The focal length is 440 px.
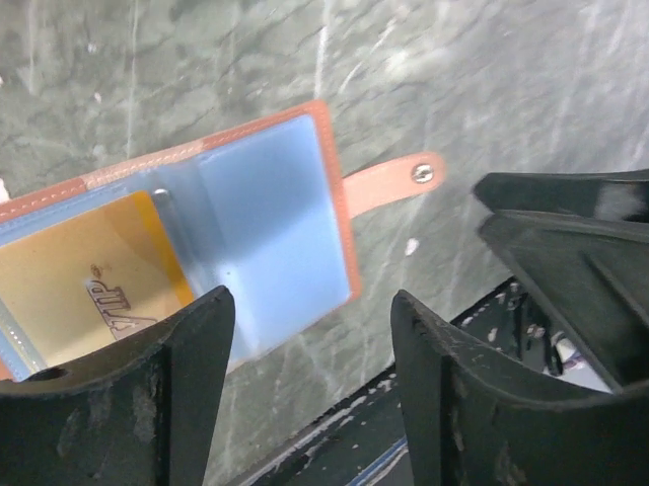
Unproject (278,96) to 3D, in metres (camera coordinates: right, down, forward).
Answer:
(-0.019, -0.061, 0.184)

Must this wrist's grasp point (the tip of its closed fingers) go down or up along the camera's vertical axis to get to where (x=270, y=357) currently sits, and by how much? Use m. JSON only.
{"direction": "down", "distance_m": 0.039}

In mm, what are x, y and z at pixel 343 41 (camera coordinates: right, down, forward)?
(8, -90, 195)

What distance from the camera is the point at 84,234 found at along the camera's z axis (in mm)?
150

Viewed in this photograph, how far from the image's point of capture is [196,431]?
0.356 feet

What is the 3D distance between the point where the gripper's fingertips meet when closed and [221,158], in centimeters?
6.4

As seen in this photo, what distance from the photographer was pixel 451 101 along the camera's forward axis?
247 millimetres

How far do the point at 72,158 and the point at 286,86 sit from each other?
87 mm

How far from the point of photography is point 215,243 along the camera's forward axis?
0.577 ft

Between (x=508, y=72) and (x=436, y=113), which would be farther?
(x=508, y=72)

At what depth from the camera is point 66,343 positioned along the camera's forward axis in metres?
0.156

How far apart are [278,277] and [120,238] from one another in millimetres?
69

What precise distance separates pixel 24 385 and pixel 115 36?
122 millimetres

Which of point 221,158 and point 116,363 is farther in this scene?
point 221,158

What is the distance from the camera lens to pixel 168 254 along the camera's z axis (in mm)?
165

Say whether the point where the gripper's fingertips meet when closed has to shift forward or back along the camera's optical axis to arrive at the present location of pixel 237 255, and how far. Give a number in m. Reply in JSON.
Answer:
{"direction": "forward", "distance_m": 0.035}

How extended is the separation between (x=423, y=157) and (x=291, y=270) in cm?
10.3

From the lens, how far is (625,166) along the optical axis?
16.14 inches

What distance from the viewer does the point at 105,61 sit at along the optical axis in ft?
0.475

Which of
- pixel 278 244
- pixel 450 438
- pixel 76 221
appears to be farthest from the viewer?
pixel 278 244

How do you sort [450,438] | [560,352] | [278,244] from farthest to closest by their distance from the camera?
[560,352], [278,244], [450,438]

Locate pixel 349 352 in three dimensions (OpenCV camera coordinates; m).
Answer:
(0.014, 0.063, 0.251)

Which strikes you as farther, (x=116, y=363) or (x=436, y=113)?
(x=436, y=113)

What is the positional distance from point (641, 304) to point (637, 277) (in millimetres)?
10

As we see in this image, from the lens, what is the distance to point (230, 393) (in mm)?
210

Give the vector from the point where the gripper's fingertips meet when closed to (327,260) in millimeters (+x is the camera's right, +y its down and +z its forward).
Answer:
(6, -10, 63)

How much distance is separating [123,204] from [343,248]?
0.346 ft
